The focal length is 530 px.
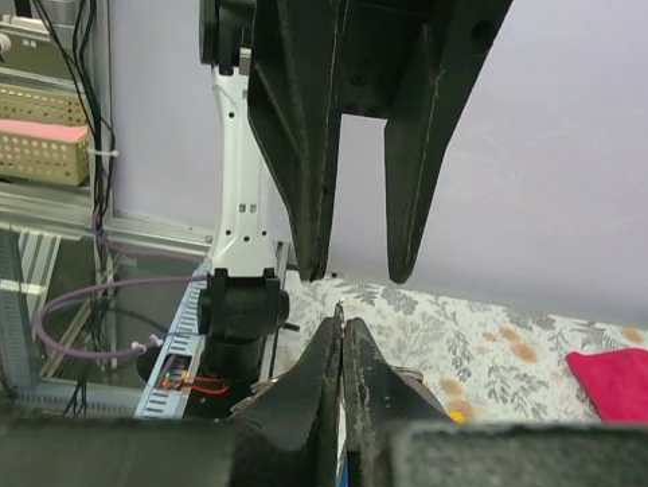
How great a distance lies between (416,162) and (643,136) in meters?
0.763

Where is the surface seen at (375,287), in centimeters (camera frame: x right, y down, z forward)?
(8.1, 6.9, 82.2)

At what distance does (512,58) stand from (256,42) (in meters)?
0.636

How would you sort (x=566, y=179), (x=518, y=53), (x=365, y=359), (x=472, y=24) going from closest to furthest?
(x=365, y=359) → (x=472, y=24) → (x=518, y=53) → (x=566, y=179)

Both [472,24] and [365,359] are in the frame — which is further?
[472,24]

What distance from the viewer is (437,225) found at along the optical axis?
2.799ft

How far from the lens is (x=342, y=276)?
87.5 cm

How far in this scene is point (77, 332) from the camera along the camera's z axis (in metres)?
0.630

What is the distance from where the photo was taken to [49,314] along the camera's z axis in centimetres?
64.8

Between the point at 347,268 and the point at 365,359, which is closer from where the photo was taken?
the point at 365,359

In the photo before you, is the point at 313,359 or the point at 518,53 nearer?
the point at 313,359

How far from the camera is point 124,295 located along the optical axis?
707 millimetres

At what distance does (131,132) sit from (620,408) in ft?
2.529

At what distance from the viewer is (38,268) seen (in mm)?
718

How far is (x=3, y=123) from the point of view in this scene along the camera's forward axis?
0.974 metres

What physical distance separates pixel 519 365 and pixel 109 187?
0.659m

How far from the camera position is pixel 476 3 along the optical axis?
0.151 metres

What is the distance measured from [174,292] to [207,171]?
0.649 ft

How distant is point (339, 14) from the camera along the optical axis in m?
0.148

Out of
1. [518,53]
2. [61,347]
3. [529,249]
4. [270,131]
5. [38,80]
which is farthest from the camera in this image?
[38,80]

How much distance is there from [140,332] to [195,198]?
26.3 centimetres

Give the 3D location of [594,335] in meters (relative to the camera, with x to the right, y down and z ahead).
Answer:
(0.436, 0.148, 0.819)

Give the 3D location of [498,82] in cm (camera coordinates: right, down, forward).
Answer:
(24.5, -22.6, 73.6)
